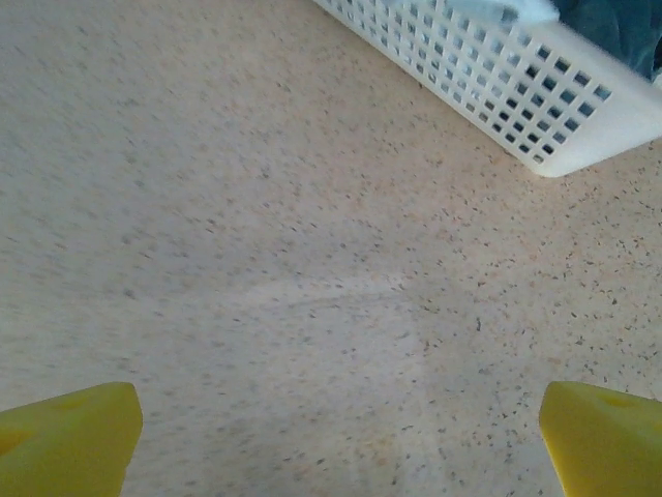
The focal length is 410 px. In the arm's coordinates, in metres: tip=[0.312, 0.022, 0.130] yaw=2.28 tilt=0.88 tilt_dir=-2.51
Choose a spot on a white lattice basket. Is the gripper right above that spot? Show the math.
White lattice basket: pixel (552, 98)
Going straight down, the gripper lands at: (317, 418)
Gap right in the picture ≈ 0.112 m
Gap up in the picture ≈ 0.143 m
Picture right, in the arm's axes = (cos(yaw), sin(yaw)) = (cos(2.28), sin(2.28)) = (-0.651, 0.759)
Picture up, in the arm's axes = (-sin(yaw), cos(yaw)) = (-0.759, -0.651)
Move = gap right × picture right + gap up × picture up = 0.112 × (-0.651, 0.759) + 0.143 × (-0.759, -0.651) = (-0.181, -0.008) m
Target = tip + move = (0.312, 0.022) + (-0.181, -0.008) = (0.131, 0.014) m
Length of the move = √((-0.181)² + (-0.008)²) = 0.181 m
Lined up (within 0.02 m)? 0.181 ≥ 0.02, so no
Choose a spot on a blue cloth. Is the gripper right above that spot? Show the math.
Blue cloth: pixel (624, 26)
Going straight down, the gripper lands at: (317, 418)
Gap right in the picture ≈ 0.169 m
Gap up in the picture ≈ 0.202 m
Picture right, in the arm's axes = (cos(yaw), sin(yaw)) = (cos(2.28), sin(2.28)) = (-0.651, 0.759)
Picture up, in the arm's axes = (-sin(yaw), cos(yaw)) = (-0.759, -0.651)
Move = gap right × picture right + gap up × picture up = 0.169 × (-0.651, 0.759) + 0.202 × (-0.759, -0.651) = (-0.263, -0.003) m
Target = tip + move = (0.312, 0.022) + (-0.263, -0.003) = (0.049, 0.019) m
Length of the move = √((-0.263)² + (-0.003)²) = 0.263 m
Lined up (within 0.02 m)? 0.263 ≥ 0.02, so no
